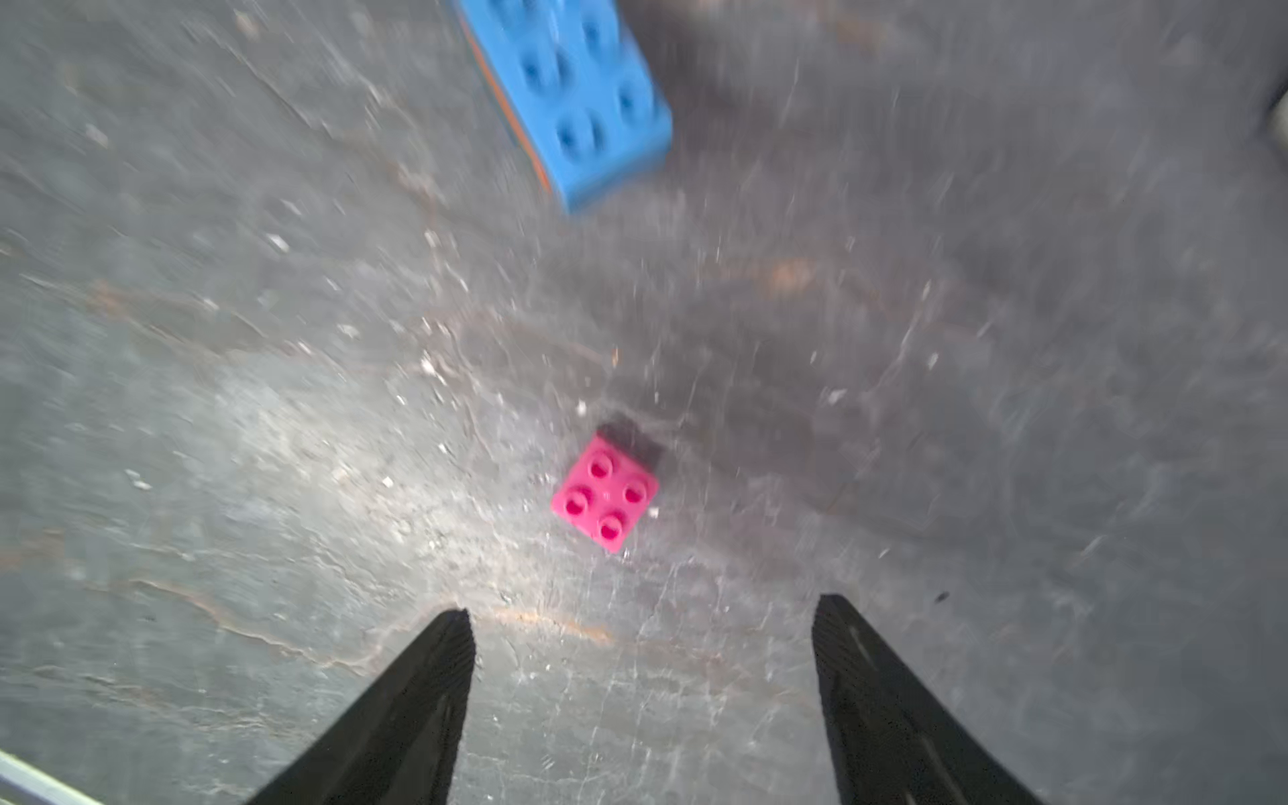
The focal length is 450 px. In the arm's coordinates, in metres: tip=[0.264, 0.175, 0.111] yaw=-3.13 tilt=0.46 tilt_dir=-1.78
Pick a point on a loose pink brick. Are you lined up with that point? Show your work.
Loose pink brick: pixel (605, 494)
Going straight down, the gripper lands at: (614, 526)
Error right in the image ~ -0.003 m
Error up in the image ~ 0.011 m
Image right, in the arm's axes = (cos(yaw), sin(yaw)) = (cos(-3.13), sin(-3.13)) = (-1.000, -0.012)
Image up, in the arm's axes = (-sin(yaw), cos(yaw)) = (0.012, -1.000)
Move = error right * image right + error up * image up = -0.003 * (-1.000, -0.012) + 0.011 * (0.012, -1.000) = (0.003, -0.011) m
Target = tip + move = (0.264, 0.175) + (0.003, -0.011) = (0.267, 0.164) m
Distance to move = sqrt(0.003**2 + (-0.011)**2) = 0.011 m
Lined up (within 0.02 m)? 0.011 < 0.02, so yes
